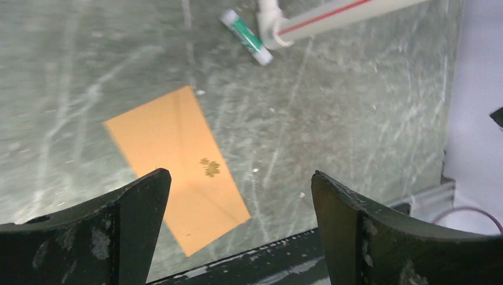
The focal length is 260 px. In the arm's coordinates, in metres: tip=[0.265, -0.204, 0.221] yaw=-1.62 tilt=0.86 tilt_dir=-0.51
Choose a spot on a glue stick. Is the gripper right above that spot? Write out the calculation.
Glue stick: at (229, 19)
Going straight down, the gripper lands at: (174, 137)
Offset right in the picture ≈ 0.068 m
Offset up in the picture ≈ 0.150 m
Picture right, in the arm's axes = (cos(yaw), sin(yaw)) = (cos(-1.62), sin(-1.62)) = (-0.049, -0.999)
Picture up, in the arm's axes = (-sin(yaw), cos(yaw)) = (0.999, -0.049)
Move = offset right × picture right + offset up × picture up = 0.068 × (-0.049, -0.999) + 0.150 × (0.999, -0.049) = (0.147, -0.075) m
Target = tip + move = (0.265, -0.204) + (0.147, -0.075) = (0.412, -0.279) m
Length of the move = √(0.147² + (-0.075)²) = 0.165 m
Lined up (within 0.02 m)? 0.165 ≥ 0.02, so no
